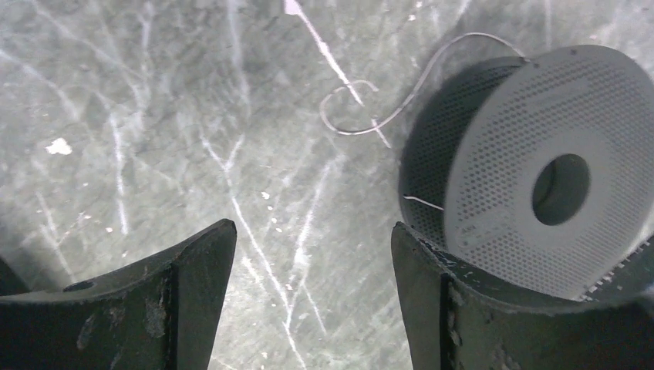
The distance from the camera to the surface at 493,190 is 8.8 inches.
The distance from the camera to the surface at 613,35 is 11.8 inches.
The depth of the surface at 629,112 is 9.4 inches.
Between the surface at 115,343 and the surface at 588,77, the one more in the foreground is the surface at 115,343.
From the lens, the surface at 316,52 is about 9.4 inches away.
